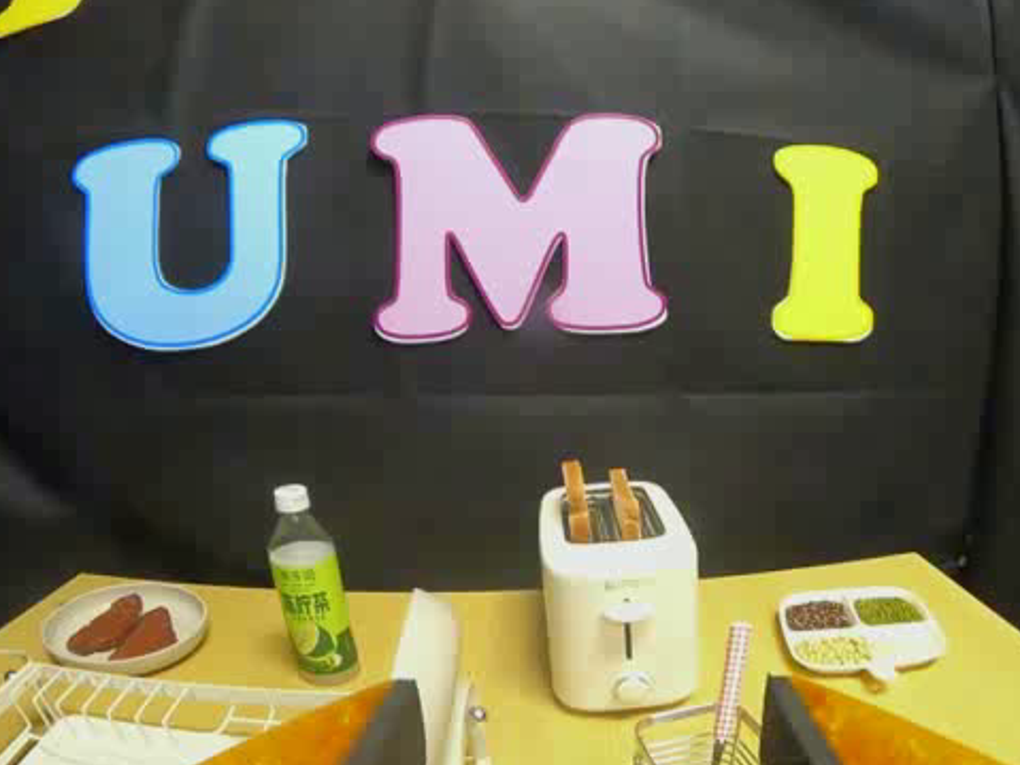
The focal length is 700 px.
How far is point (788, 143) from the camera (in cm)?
84.1
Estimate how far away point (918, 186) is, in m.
0.89
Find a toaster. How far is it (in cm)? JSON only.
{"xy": [620, 587], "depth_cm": 49.4}
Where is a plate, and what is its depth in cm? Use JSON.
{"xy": [167, 597], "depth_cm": 66.7}
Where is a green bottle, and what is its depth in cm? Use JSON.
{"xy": [299, 548], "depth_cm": 53.6}
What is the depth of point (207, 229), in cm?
71.3
